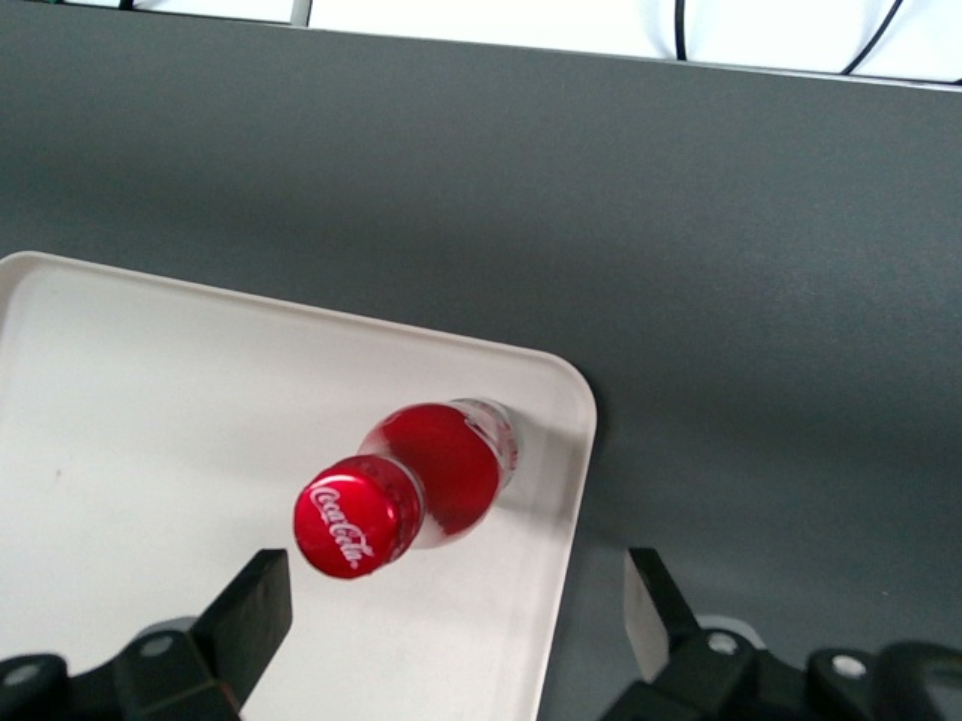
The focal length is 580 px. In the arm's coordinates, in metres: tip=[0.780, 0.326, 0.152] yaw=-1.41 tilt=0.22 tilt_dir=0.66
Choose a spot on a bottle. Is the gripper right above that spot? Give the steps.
Bottle: pixel (408, 487)
Going straight down, the gripper lands at: (473, 526)
Error right in the picture: about -0.010 m
Error up in the picture: about 0.021 m
Picture right, in the arm's axes = (cos(yaw), sin(yaw)) = (cos(-1.41), sin(-1.41)) = (0.160, -0.987)
Picture up, in the arm's axes = (-sin(yaw), cos(yaw)) = (0.987, 0.160)
Move = error right * picture right + error up * picture up = -0.010 * (0.160, -0.987) + 0.021 * (0.987, 0.160) = (0.019, 0.013) m
Goal = tip + move = (0.780, 0.326) + (0.019, 0.013) = (0.799, 0.339) m
Length of the move = sqrt(0.019^2 + 0.013^2) = 0.023 m
Lined up (within 0.02 m)? 0.023 >= 0.02, so no
